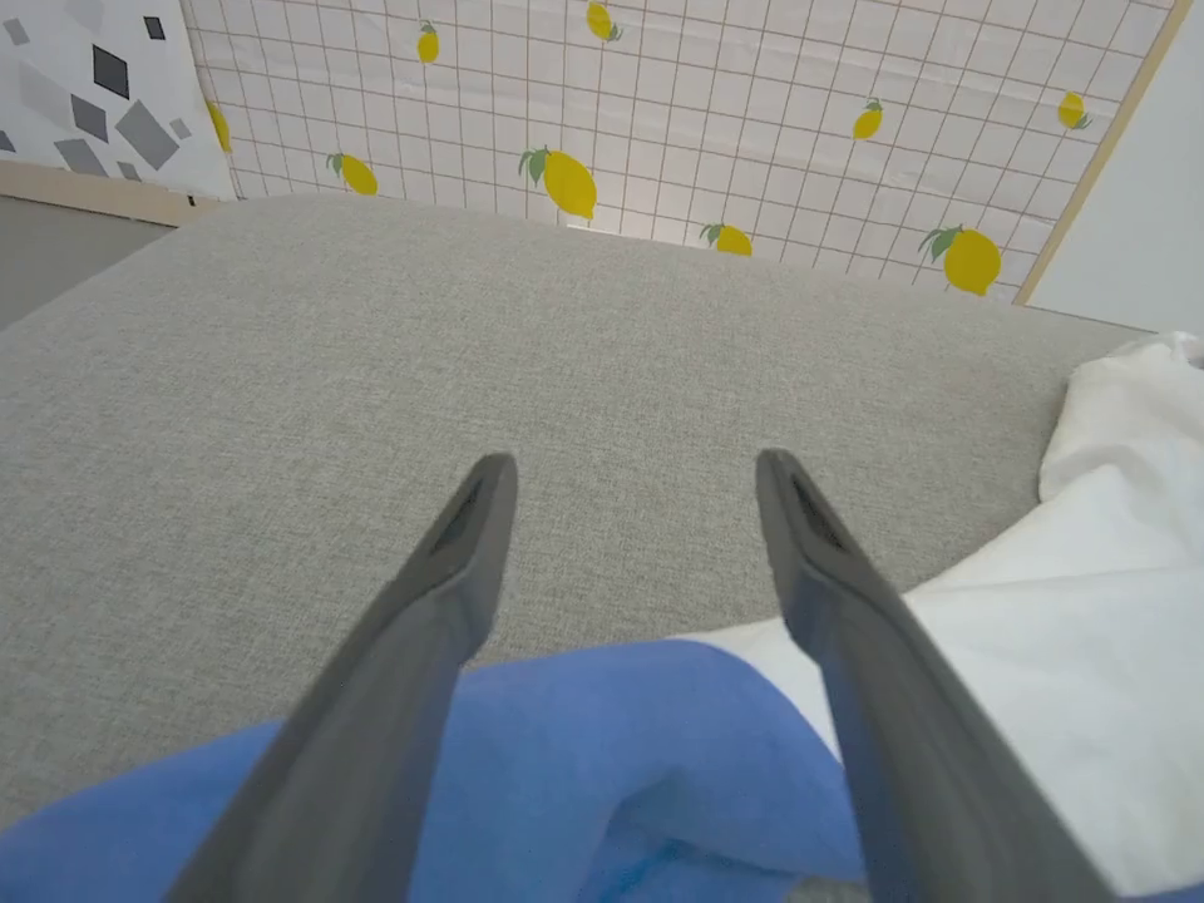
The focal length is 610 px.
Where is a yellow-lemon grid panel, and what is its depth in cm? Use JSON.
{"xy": [694, 114], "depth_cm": 80.9}
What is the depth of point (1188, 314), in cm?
99.5
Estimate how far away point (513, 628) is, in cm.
18.8
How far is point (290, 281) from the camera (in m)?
0.330
